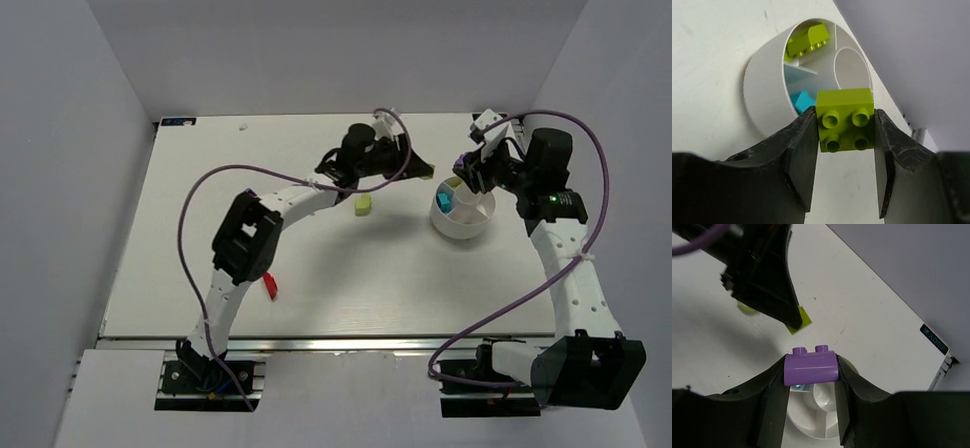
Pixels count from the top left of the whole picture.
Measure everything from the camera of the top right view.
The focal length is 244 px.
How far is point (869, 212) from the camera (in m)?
0.413
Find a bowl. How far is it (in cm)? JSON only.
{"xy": [764, 81], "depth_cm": 23.5}
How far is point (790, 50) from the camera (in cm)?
26.2
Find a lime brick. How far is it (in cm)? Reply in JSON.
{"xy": [845, 119], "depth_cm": 13.3}
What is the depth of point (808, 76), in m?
0.251
